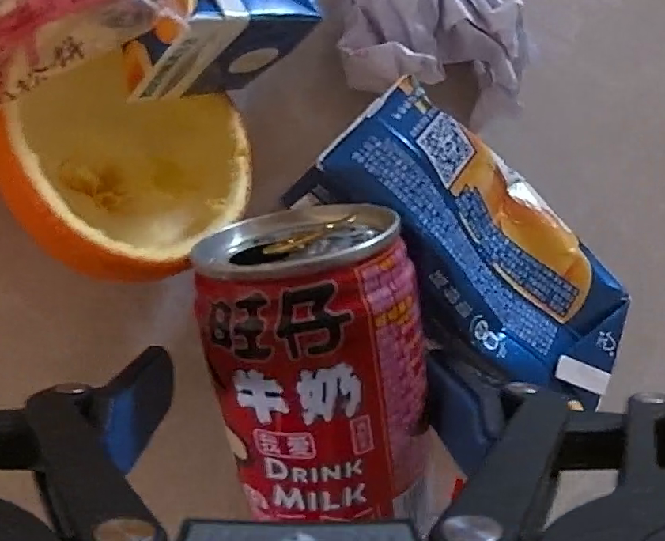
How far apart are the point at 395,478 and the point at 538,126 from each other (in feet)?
0.510

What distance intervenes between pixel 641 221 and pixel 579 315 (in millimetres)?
88

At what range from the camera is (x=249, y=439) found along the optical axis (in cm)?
12.4

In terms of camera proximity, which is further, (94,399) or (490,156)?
(490,156)

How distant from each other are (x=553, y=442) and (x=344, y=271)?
0.050 metres

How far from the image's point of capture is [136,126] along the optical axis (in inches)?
5.99

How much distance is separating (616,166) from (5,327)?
239 mm

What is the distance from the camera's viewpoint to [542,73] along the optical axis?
22.6 centimetres

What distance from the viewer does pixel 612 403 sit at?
8.57 inches

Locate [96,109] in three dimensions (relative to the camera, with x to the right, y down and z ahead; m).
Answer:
(-0.062, -0.041, 0.144)

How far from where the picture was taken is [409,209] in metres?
0.153

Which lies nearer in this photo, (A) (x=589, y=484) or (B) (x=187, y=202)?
(B) (x=187, y=202)

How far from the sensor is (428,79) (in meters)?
0.186

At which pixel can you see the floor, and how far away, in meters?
(662, 164), 0.240 meters

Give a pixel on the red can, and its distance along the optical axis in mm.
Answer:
(314,369), 116 mm

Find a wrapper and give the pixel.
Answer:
(5, 13)

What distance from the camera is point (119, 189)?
0.151 m

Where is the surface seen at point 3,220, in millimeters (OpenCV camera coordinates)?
(-103, -14, 166)

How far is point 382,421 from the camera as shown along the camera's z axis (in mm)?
120

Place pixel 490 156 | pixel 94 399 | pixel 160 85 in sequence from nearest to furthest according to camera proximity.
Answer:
pixel 94 399 < pixel 160 85 < pixel 490 156
